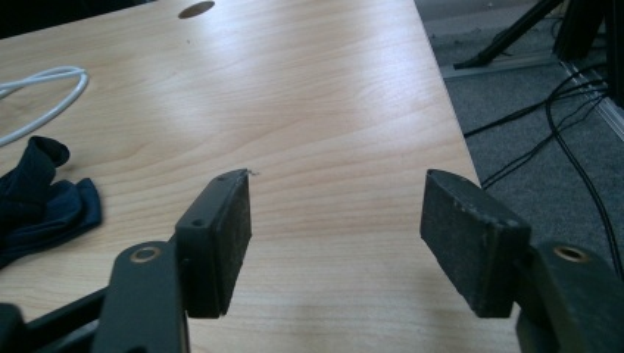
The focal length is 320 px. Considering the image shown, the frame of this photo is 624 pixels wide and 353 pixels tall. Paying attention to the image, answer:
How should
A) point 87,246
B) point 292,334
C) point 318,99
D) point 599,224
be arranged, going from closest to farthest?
point 292,334
point 87,246
point 318,99
point 599,224

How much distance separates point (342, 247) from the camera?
0.14 meters

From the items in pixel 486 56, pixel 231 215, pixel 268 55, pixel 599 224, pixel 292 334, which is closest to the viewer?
pixel 231 215

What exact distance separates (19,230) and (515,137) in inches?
47.69

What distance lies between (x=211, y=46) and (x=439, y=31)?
4.942 ft

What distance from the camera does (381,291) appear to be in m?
0.12

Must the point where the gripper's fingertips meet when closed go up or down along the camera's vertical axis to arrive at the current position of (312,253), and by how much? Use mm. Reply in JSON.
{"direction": "down", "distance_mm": 27}

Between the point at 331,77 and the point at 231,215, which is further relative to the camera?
the point at 331,77

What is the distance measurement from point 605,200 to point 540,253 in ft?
3.49

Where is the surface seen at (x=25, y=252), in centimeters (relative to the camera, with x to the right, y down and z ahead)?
(-15.6, 4.2, 17.4)

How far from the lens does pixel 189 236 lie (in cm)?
6.9

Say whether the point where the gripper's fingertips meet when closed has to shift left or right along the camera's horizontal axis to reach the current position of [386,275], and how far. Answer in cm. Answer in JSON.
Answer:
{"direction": "right", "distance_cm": 2.0}

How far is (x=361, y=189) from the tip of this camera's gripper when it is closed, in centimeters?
4.5

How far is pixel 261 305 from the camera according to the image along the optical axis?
128 millimetres

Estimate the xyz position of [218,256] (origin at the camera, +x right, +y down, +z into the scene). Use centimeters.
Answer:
(-2.1, 1.8, 7.2)

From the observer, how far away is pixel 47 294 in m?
0.16

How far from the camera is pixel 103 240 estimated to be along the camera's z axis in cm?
17.1

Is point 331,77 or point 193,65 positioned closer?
point 331,77

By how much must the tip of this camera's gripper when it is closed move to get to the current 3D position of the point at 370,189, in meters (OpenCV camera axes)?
(0.019, 0.000, 0.041)

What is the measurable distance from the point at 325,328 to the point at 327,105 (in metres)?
0.13

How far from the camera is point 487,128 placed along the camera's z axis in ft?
3.59

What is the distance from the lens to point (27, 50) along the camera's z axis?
1.507 ft

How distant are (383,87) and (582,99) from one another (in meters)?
1.25

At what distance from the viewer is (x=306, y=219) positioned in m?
0.15

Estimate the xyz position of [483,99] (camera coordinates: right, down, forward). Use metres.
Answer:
(0.643, -0.287, 1.189)

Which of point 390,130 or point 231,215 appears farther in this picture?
point 390,130

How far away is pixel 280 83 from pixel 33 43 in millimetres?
484
